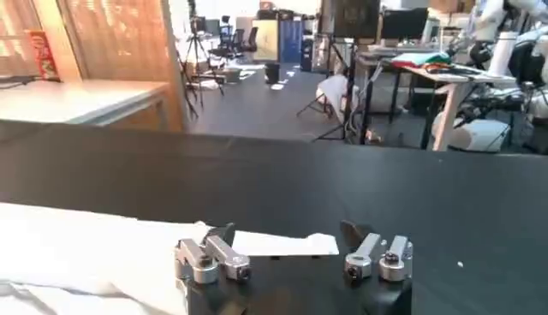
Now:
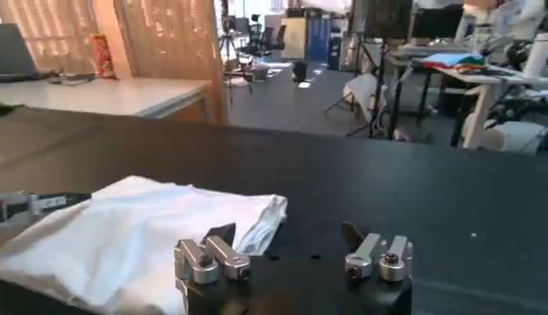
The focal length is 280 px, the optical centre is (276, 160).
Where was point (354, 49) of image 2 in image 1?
[325, 50]
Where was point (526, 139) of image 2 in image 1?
[491, 137]
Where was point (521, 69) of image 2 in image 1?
[485, 68]
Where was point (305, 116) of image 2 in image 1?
[277, 119]
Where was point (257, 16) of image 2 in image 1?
[227, 18]
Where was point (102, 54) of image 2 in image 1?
[41, 53]
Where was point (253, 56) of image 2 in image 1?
[224, 58]
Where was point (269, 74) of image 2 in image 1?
[241, 76]
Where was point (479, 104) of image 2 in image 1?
[448, 103]
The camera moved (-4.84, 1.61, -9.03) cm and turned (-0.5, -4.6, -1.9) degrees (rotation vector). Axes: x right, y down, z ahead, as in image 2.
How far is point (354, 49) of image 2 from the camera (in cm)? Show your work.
In image 1: (325, 50)
Lens distortion: small
With the camera's turn undone = (325, 50) rotated by (0.5, 4.6, 1.9) degrees = (353, 47)
Disparity in y = 47 - 49 = -2 px, too small to triangulate
Depth ≈ 406.0 cm
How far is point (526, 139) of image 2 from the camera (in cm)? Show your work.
In image 1: (491, 137)
Lens distortion: small
With the camera's turn undone = (491, 137) rotated by (0.5, 4.6, 1.9) degrees = (530, 141)
Disparity in x = 530 - 526 = 4 px, too small to triangulate
Depth ≈ 239.5 cm
